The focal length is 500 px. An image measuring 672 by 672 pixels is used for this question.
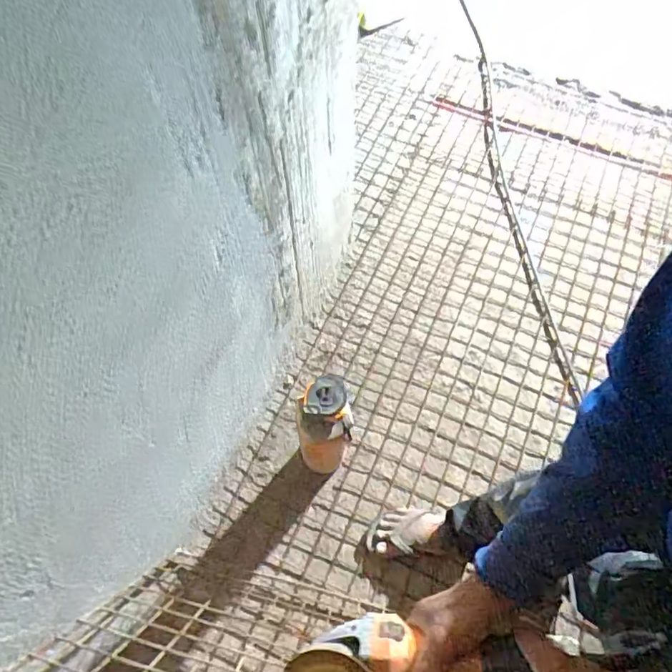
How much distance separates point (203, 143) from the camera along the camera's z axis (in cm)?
63.1

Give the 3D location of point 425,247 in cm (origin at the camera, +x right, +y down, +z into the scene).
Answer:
(27.7, -27.3, 153.8)

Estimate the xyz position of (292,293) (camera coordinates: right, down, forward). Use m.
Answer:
(-0.104, -0.102, 1.198)

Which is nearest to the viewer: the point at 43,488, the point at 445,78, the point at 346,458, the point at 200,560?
the point at 43,488

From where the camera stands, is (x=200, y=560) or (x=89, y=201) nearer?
(x=89, y=201)

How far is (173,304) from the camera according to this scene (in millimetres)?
722

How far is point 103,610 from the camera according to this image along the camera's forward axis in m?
0.794

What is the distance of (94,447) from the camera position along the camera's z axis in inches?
27.12

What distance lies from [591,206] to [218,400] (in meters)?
1.313

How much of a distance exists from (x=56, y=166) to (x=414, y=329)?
3.644 ft

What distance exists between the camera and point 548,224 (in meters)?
1.577

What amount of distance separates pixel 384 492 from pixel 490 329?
0.556m

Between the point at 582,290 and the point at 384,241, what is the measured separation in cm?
61.0

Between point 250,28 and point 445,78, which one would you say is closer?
point 250,28

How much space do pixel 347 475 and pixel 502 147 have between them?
121.8 cm

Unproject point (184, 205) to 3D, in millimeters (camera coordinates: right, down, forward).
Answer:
(-197, -170, 650)

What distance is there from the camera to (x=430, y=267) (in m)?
1.514

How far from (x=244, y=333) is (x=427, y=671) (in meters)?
0.718

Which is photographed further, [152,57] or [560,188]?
[560,188]

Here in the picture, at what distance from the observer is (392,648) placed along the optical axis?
470 millimetres

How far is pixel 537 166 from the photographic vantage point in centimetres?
165.4

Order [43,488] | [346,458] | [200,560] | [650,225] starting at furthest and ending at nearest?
[650,225] > [346,458] > [200,560] > [43,488]

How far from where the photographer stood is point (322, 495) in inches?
48.67
